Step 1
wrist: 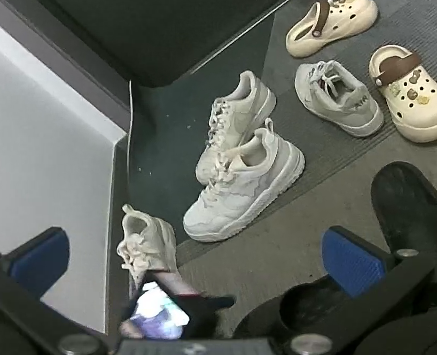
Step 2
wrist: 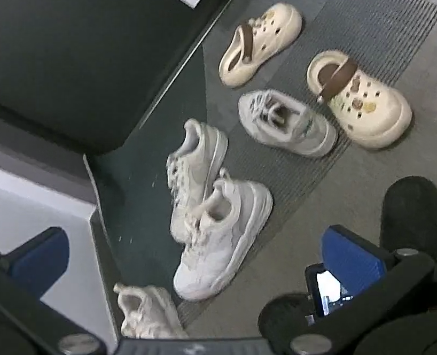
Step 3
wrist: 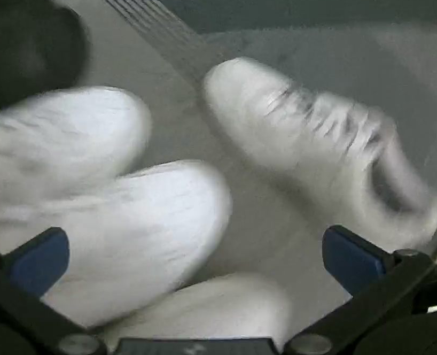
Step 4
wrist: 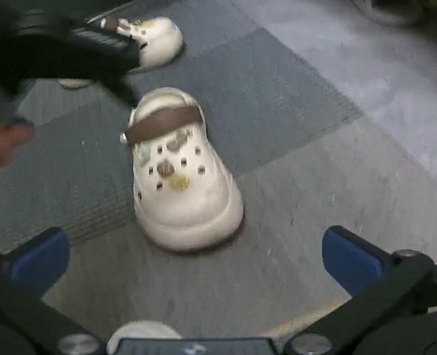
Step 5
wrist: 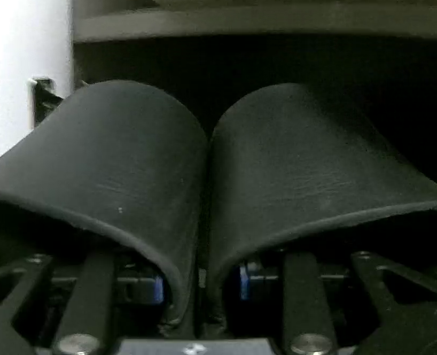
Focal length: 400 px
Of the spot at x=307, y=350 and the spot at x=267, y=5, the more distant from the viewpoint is the spot at x=267, y=5.
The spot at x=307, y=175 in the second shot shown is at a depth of 748 mm.
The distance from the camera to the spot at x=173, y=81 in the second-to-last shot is 672 mm.
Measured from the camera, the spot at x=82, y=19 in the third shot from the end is 465 mm away.
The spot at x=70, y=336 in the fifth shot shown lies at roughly 61 mm from the camera.
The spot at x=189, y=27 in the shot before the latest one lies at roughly 799 mm from the camera.
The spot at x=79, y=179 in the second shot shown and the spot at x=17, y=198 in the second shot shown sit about 201 mm from each other.
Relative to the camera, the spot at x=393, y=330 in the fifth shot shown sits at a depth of 61 mm.
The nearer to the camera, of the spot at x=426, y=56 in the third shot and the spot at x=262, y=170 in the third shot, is the spot at x=262, y=170 in the third shot.
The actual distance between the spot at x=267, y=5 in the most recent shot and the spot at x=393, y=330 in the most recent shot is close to 213 mm.
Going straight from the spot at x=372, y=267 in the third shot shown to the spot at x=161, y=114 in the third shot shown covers 362 mm.
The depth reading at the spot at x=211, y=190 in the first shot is 800 mm.
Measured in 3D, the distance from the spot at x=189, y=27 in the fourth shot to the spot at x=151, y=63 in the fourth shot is 156 mm.
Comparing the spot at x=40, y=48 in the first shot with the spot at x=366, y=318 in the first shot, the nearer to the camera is the spot at x=366, y=318 in the first shot.
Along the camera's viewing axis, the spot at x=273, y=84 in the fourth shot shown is 601 mm out.
